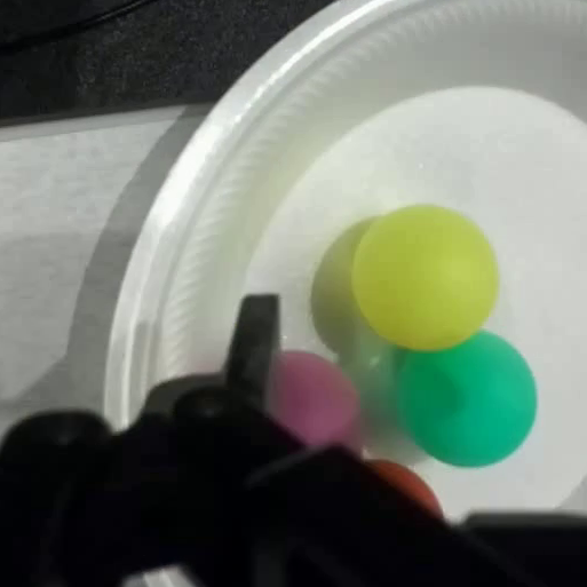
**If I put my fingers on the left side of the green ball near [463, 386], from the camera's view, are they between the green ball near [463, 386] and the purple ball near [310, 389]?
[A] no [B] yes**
[B]

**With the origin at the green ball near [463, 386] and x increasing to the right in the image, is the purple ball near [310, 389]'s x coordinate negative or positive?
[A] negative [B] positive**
[A]

